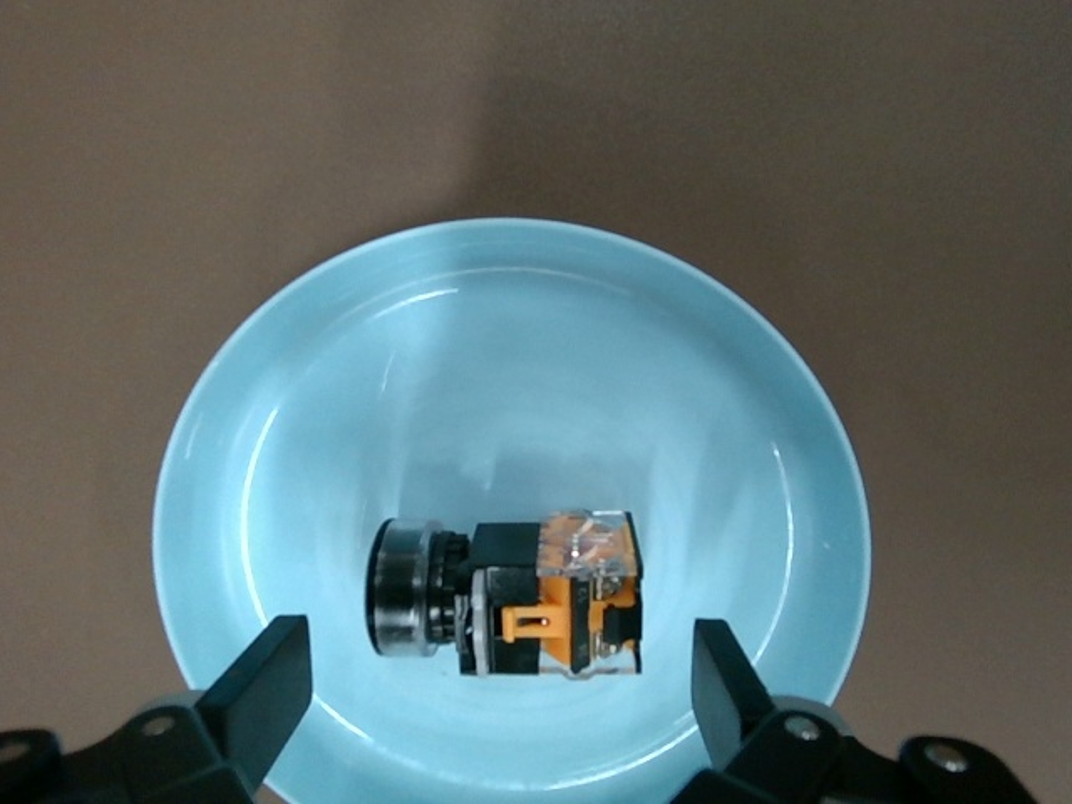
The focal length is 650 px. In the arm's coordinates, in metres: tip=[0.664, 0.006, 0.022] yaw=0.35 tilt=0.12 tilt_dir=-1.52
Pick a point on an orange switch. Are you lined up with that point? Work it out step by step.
Orange switch: at (503, 593)
Spot straight below the gripper: (500, 654)
Error right in the image: about 0.003 m
Error up in the image: about 0.021 m
Image right, in the arm's axes = (cos(yaw), sin(yaw)) = (cos(0.35), sin(0.35)) = (0.939, 0.343)
Image up, in the arm's axes = (-sin(yaw), cos(yaw)) = (-0.343, 0.939)
Move = error right * image right + error up * image up = 0.003 * (0.939, 0.343) + 0.021 * (-0.343, 0.939) = (-0.004, 0.021) m
Goal = tip + move = (0.664, 0.006) + (-0.004, 0.021) = (0.660, 0.027) m
Distance to move = sqrt((-0.004)^2 + 0.021^2) = 0.021 m
Lined up (within 0.02 m)? 0.021 >= 0.02, so no
